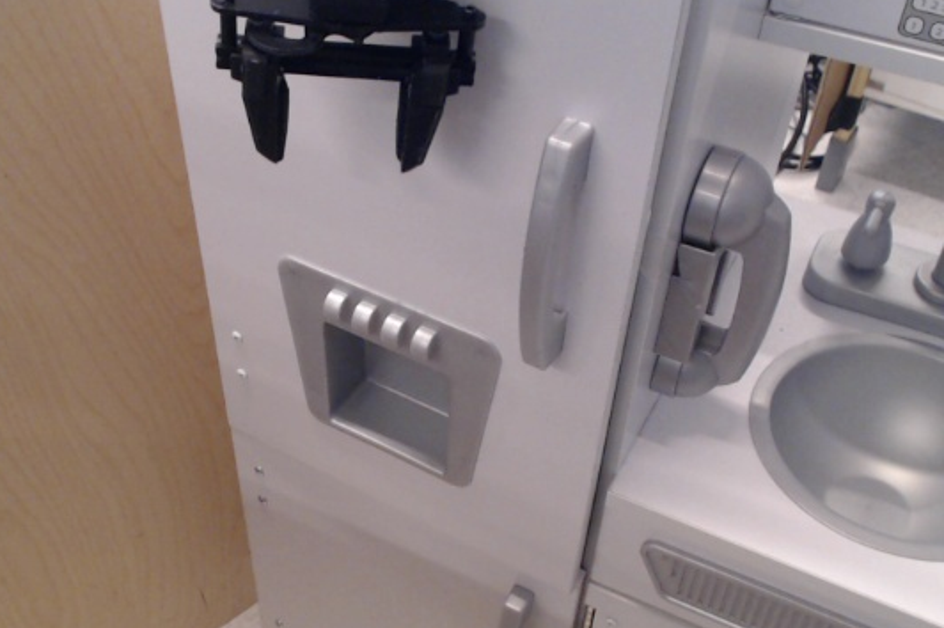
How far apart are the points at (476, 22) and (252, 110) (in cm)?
9.3
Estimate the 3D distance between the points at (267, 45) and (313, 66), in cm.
2.0
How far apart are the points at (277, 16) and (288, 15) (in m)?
0.004
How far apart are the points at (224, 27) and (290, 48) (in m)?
0.026
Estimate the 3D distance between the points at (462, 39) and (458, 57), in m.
0.008
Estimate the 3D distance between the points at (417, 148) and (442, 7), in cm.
5.6
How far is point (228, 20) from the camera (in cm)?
41.0
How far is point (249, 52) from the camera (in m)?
0.411
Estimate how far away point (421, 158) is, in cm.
44.6
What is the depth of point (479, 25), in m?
0.409
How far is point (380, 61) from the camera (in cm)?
42.0
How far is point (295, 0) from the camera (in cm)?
40.9
